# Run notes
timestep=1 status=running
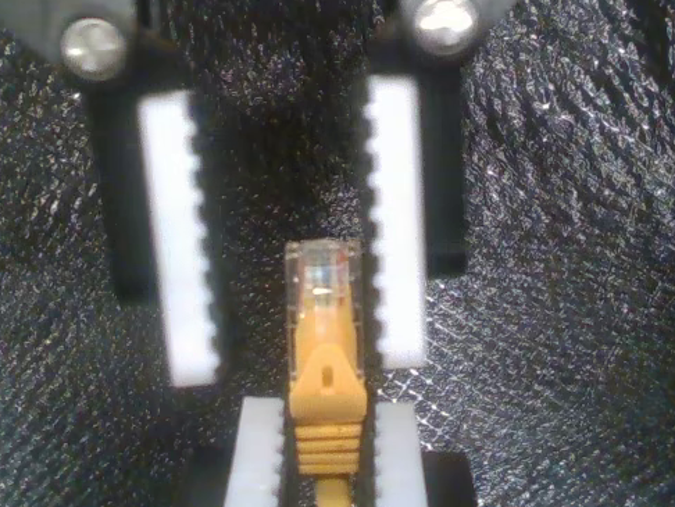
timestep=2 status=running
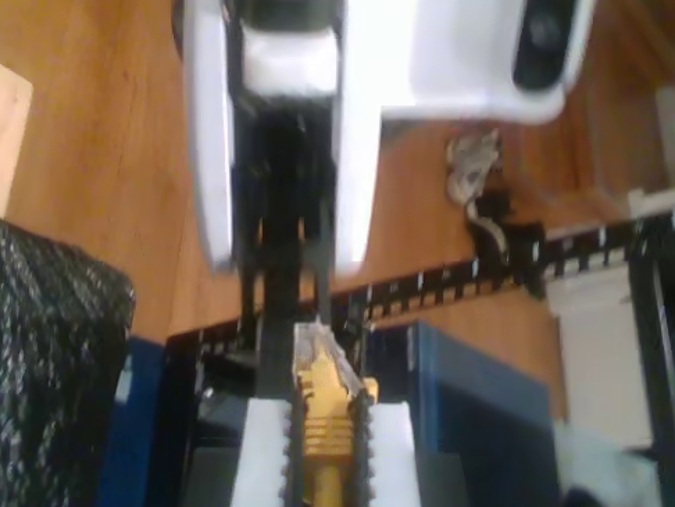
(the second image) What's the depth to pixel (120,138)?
2.109 metres
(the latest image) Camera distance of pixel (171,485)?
0.711 metres
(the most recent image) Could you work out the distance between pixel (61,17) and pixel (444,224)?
2.299 metres
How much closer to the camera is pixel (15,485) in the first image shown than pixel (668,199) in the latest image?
4.436 metres
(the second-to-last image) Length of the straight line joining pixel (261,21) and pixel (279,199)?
0.095 metres
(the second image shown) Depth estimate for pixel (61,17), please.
2.036 metres
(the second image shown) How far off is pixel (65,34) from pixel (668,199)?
3.817 metres
